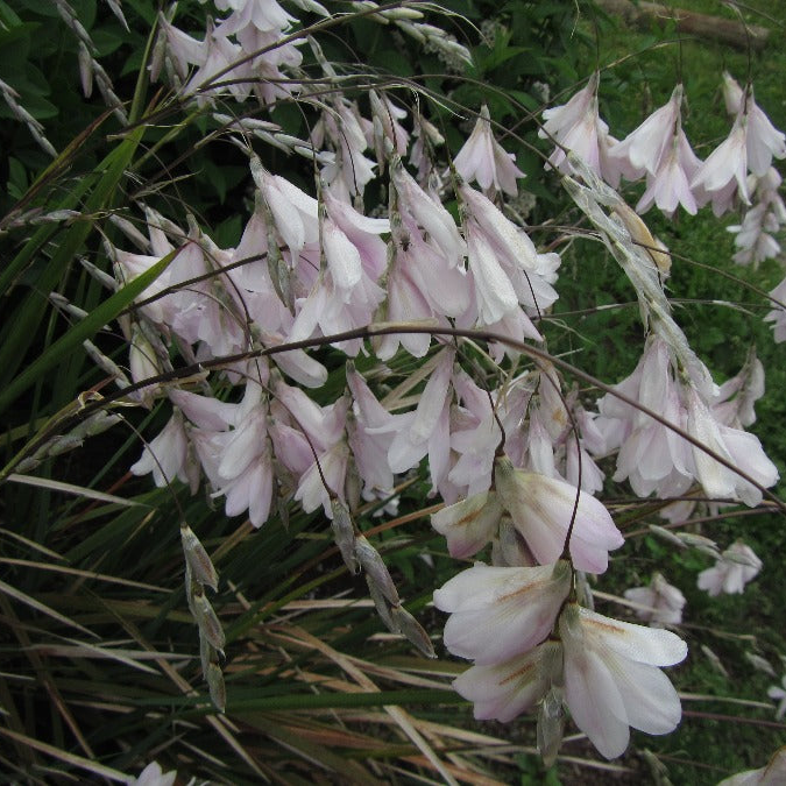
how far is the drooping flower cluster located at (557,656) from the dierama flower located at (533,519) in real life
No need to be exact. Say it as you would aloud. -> three centimetres
